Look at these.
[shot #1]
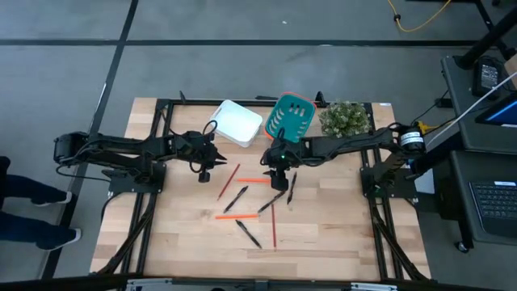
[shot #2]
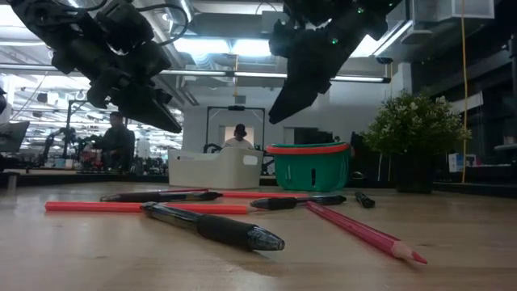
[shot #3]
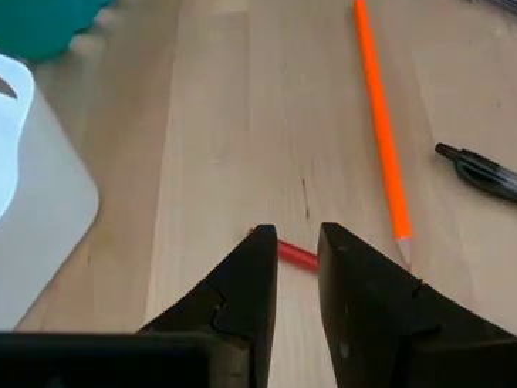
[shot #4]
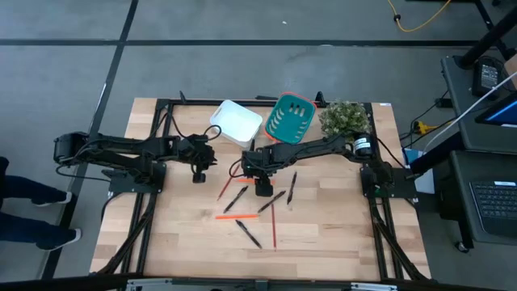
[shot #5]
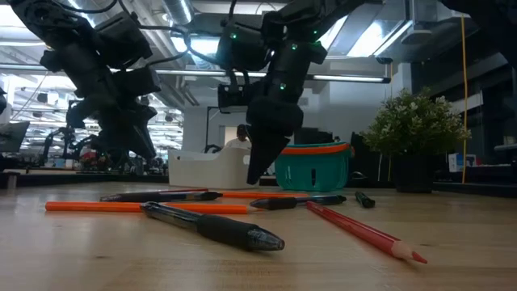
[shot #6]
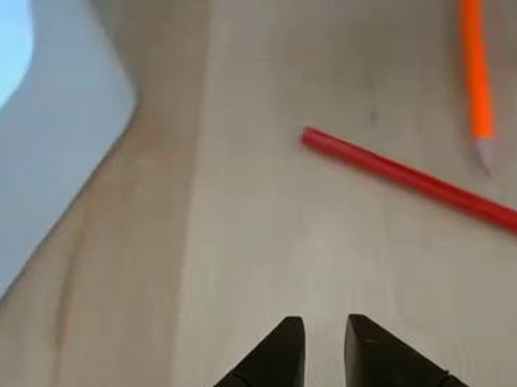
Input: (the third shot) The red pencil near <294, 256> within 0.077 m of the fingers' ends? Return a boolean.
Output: False
